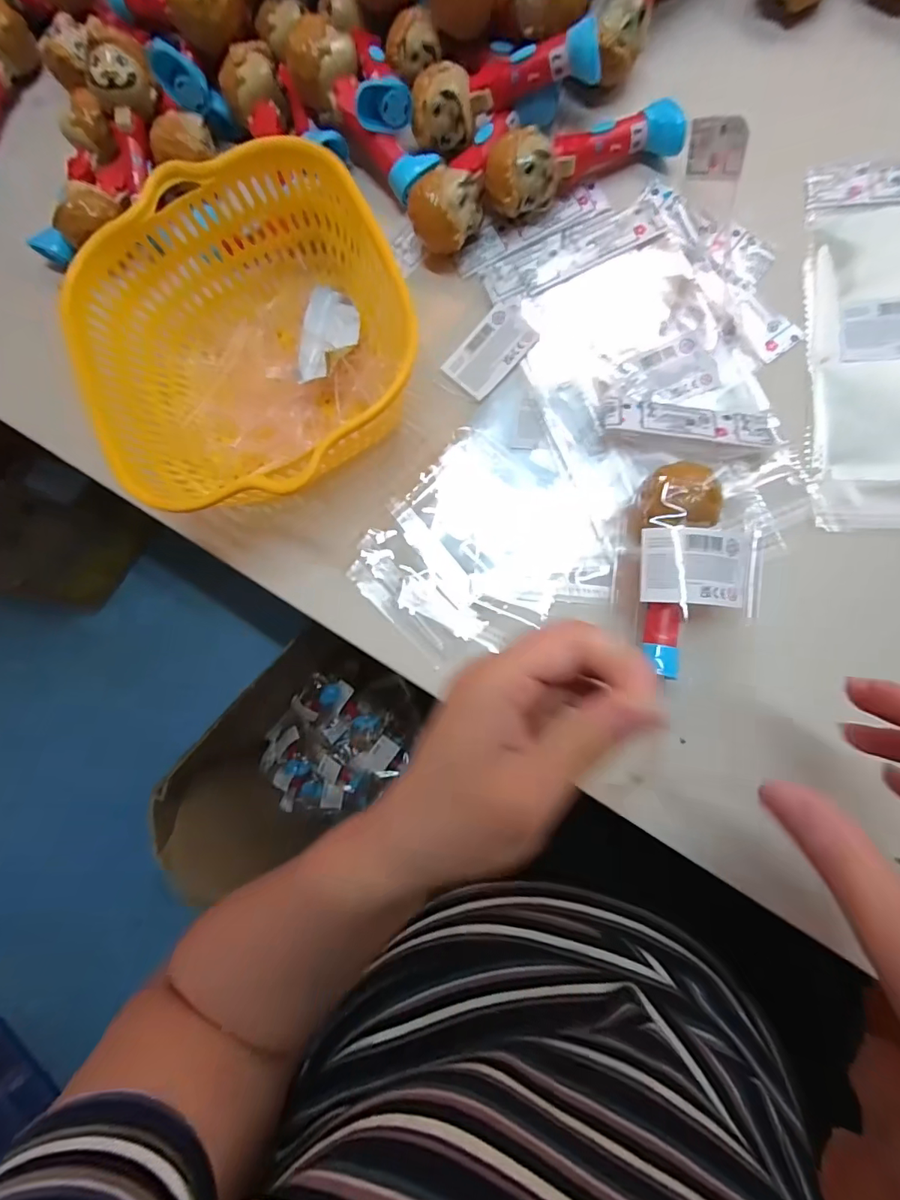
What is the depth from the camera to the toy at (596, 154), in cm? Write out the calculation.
Opposite edges: (482, 189), (680, 107)
Physical size across the view ≈ 14.1 cm
Apparent size = √((680 − 482)² + (189 − 107)²) = 214 px
Focal length ≈ 490 px
Distance = focal length × physical size / apparent size = 490 × 14.1 / 214 = 32.3 cm
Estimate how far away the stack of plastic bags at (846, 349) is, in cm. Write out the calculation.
Opposite edges: (853, 165), (851, 530)
Physical size across the view ≈ 22.1 cm
Apparent size = √((853 − 851)² + (530 − 165)²) = 365 px
Distance = focal length × physical size / apparent size = 490 × 22.1 / 365 = 29.7 cm
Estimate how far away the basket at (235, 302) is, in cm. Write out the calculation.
Opposite edges: (254, 139), (254, 502)
Physical size across the view ≈ 23.5 cm
Apparent size = 502 − 139 = 363 px
Distance = focal length × physical size / apparent size = 490 × 23.5 / 363 = 31.7 cm
